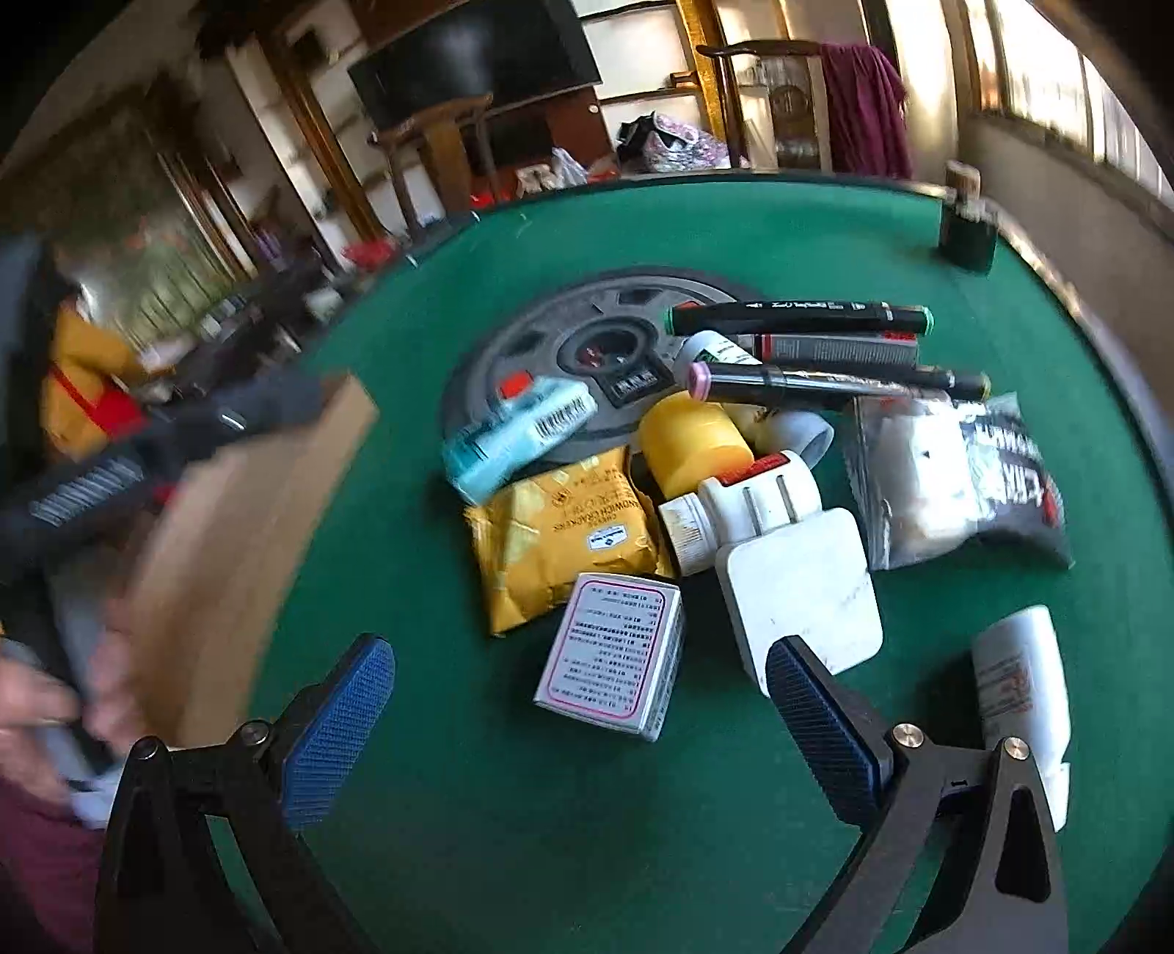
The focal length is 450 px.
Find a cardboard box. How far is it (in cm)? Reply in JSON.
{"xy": [243, 529], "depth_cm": 28.2}
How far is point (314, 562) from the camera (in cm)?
23.9
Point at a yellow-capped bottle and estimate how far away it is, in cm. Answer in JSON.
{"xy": [694, 441], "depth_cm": 16.3}
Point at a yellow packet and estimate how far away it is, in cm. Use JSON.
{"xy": [558, 536], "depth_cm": 16.7}
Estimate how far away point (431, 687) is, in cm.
17.3
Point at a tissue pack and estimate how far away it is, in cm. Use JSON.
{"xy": [514, 434], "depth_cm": 20.8}
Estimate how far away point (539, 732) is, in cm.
15.1
